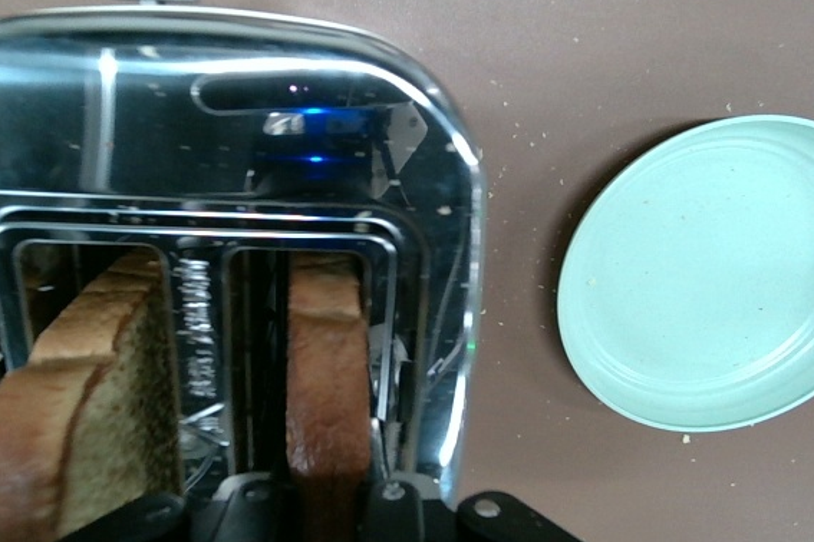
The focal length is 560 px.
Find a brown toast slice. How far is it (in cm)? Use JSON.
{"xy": [326, 379], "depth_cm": 13.1}
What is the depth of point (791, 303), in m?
0.344
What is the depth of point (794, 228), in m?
0.328
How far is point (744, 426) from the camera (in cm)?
38.3
